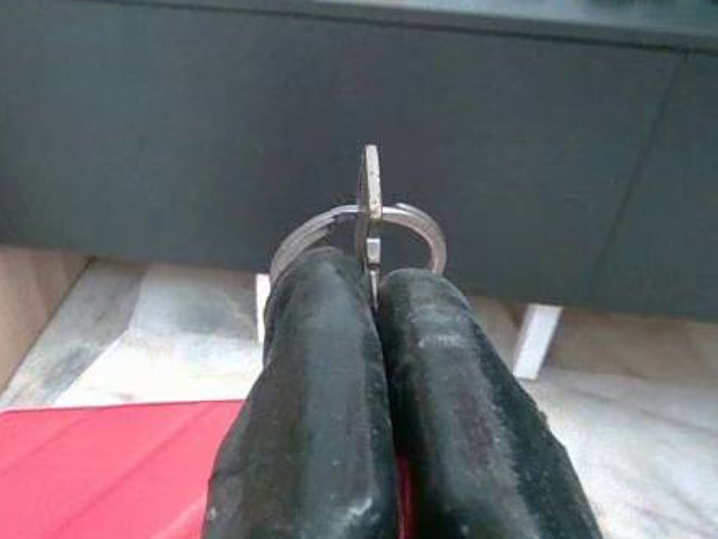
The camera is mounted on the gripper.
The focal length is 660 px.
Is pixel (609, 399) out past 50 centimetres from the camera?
yes
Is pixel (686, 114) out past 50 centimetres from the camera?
yes
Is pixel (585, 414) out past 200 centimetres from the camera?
no
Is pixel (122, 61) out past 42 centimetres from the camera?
yes
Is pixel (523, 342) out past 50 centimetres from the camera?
yes
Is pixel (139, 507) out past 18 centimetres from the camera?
yes
